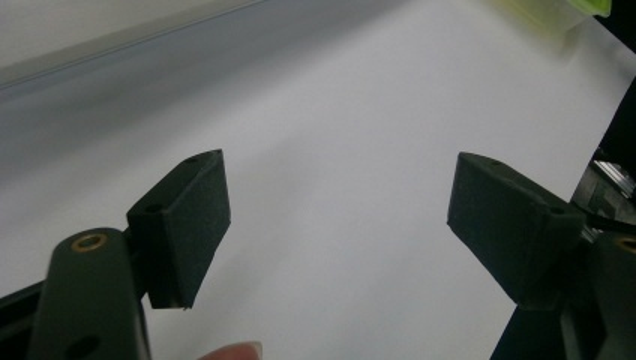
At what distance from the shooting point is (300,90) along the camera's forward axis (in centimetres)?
22.1

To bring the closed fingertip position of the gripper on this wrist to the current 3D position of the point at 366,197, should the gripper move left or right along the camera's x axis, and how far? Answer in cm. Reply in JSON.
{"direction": "right", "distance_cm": 2.6}

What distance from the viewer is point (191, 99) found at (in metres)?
0.190

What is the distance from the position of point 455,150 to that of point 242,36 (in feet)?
0.577

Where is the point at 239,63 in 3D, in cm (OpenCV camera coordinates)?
(-5.2, -7.6, 21.2)

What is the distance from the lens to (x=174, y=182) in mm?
84

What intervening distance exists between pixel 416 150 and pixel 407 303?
0.106 m

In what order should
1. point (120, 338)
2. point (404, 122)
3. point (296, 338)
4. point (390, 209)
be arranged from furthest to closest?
1. point (404, 122)
2. point (390, 209)
3. point (296, 338)
4. point (120, 338)

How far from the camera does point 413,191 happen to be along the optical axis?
218 mm

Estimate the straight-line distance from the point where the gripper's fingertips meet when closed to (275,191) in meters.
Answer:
0.083

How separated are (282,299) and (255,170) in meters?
0.071

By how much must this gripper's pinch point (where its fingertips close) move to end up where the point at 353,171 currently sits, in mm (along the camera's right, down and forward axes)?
(18, -1, 100)

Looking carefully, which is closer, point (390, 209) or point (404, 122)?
point (390, 209)

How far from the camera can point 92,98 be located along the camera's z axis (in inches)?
6.70

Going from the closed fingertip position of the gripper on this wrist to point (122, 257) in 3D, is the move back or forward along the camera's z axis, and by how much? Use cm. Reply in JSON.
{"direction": "back", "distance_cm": 4.2}

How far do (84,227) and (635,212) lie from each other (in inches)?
70.79

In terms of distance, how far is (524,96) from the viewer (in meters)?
0.310

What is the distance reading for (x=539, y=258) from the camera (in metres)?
0.075

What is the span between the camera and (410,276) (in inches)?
7.51

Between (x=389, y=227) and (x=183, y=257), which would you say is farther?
(x=389, y=227)

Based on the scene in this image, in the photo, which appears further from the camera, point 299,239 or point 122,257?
point 299,239

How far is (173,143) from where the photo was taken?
17.6 cm

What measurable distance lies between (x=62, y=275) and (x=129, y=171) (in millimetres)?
114

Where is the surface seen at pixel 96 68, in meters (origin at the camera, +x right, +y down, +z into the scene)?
(-0.122, -0.062, 0.177)

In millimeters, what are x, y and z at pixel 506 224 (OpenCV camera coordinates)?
(49, 11, 84)

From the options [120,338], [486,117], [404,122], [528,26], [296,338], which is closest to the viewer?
[120,338]

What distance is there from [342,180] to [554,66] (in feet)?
1.029
